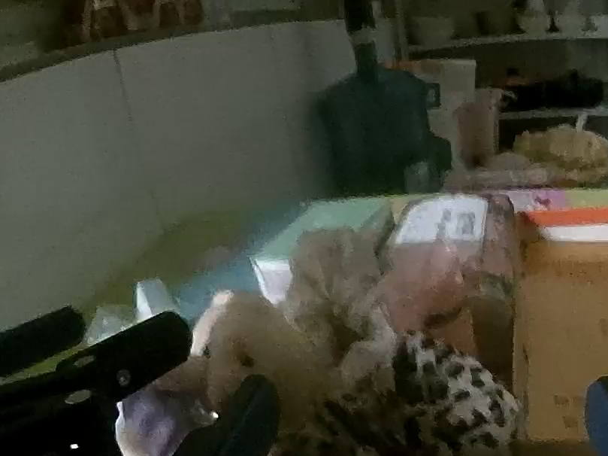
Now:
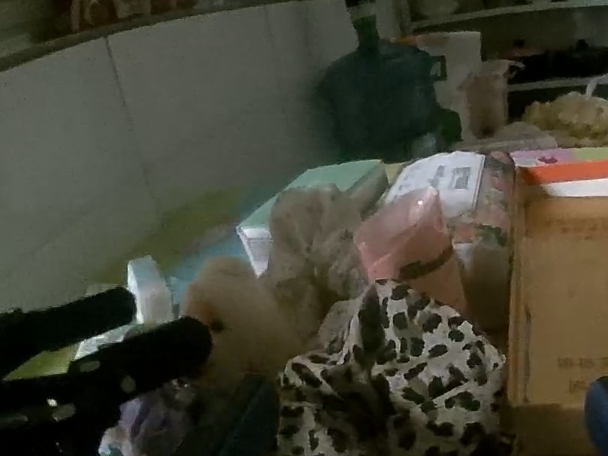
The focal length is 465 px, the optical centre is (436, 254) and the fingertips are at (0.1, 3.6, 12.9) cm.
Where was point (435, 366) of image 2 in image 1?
[460, 410]
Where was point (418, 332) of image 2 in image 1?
[444, 378]
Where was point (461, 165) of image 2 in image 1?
[466, 209]
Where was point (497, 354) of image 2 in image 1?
[512, 399]
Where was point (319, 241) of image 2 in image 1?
[339, 282]
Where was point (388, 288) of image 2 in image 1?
[417, 339]
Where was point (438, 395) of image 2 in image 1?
[462, 434]
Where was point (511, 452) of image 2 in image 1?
out of view
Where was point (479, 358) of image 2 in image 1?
[498, 403]
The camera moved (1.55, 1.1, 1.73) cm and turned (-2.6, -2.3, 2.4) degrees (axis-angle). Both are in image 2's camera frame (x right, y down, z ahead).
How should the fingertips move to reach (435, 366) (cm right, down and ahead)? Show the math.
Same point in image 1: (460, 410)
Lens distortion: small
With the camera's turn undone = (460, 410) rotated by (2.6, 2.3, -2.4) degrees = (484, 386)
Shift in x = 484 - 435 = 49 px
Pixels from centre = 484 - 436 = 48 px
Depth = (focal length * move right - pixels from centre * move ahead) / shift = (465 * 1.55 - 48 * 1.73) / 49 = (720.75 - 83.04) / 49 = 637.71 / 49 = 13.0 cm
Right of the camera = (x - centre x) * depth / focal length = (435 - 436) * 13.0 / 465 = 0.0 cm
Down from the camera = (y - centre y) * depth / focal length = (366 - 254) * 13.0 / 465 = 3.1 cm
From the fingertips = (right, down, depth) - fingertips = (0.0, 3.1, 13.0) - (0.1, 3.6, 12.9) = (-0.1, -0.5, 0.1) cm
Would the fingertips close on that exact spot? yes
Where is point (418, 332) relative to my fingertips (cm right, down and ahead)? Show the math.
Same point in image 1: (444, 378)
Lens distortion: small
With the camera's turn undone = (444, 378) rotated by (2.6, 2.3, -2.4) degrees = (467, 355)
Shift in x = 467 - 418 = 49 px
Pixels from centre = 467 - 436 = 31 px
Depth = (focal length * move right - pixels from centre * move ahead) / shift = (465 * 1.55 - 31 * 1.73) / 49 = (720.75 - 53.63) / 49 = 667.12 / 49 = 13.6 cm
Right of the camera = (x - centre x) * depth / focal length = (418 - 436) * 13.6 / 465 = -0.5 cm
Down from the camera = (y - centre y) * depth / focal length = (332 - 254) * 13.6 / 465 = 2.3 cm
From the fingertips = (right, down, depth) - fingertips = (-0.5, 2.3, 13.6) - (0.1, 3.6, 12.9) = (-0.6, -1.3, 0.7) cm
Would the fingertips close on that exact spot? maybe
